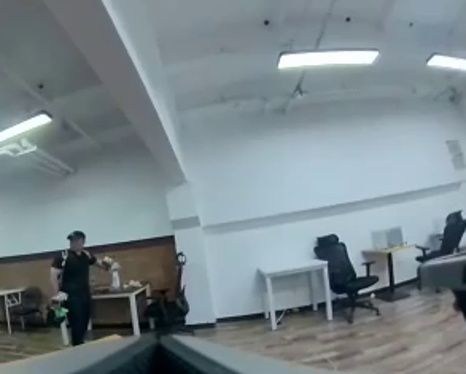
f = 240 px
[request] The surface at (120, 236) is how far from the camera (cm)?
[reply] Around 336.4 centimetres
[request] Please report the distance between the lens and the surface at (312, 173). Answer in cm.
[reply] Around 383.2 centimetres
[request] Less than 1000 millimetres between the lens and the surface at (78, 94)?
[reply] No
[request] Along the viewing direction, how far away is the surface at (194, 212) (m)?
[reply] Around 3.338 metres
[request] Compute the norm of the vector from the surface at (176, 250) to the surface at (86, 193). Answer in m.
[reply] Around 1.769 metres
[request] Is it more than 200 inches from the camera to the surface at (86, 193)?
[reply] No
